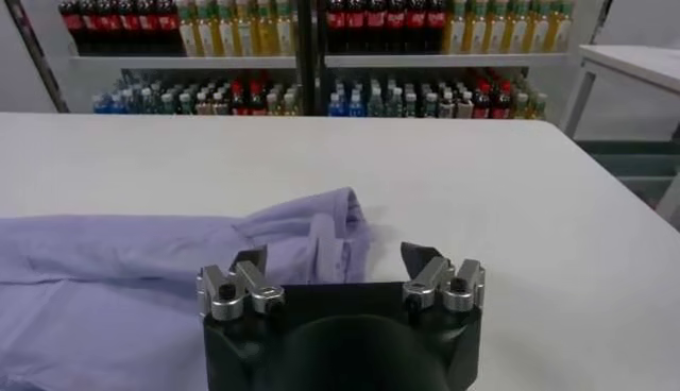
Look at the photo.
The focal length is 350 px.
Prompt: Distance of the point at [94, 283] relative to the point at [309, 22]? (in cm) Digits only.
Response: 110.3

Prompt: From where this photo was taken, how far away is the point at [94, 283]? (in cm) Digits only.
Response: 30.0

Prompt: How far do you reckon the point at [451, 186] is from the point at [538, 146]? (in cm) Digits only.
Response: 18.5

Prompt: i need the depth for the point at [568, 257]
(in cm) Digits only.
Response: 32.1

